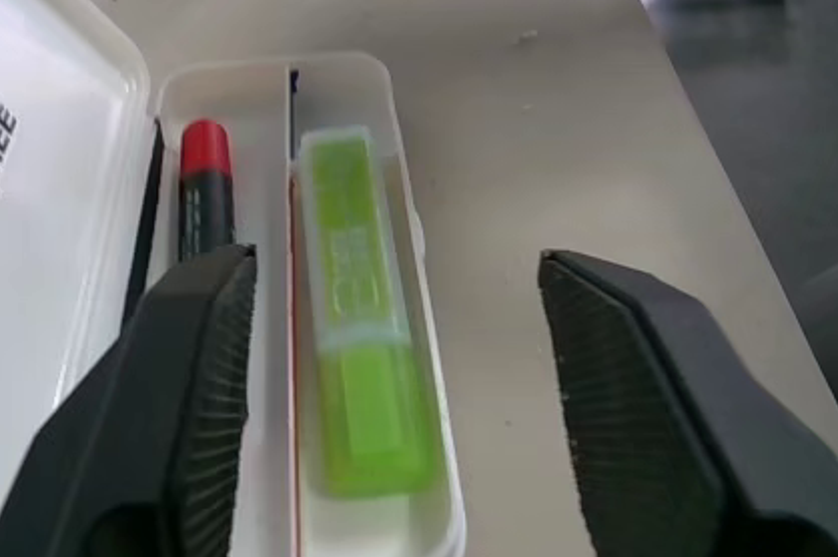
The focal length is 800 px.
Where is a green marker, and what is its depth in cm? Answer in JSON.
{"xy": [373, 395], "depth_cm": 19.1}
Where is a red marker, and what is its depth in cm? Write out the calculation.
Position in the image: (205, 145)
Edge pixels: (179, 190), (231, 190)
Size in the image = 231 − 179 = 52 px
Real size ≈ 1.6 cm
Depth = focal length × real size / size in the image = 800 × 1.6 / 52 = 24.6 cm
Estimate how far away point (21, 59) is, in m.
0.235
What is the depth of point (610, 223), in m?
0.248
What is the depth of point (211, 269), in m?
0.089
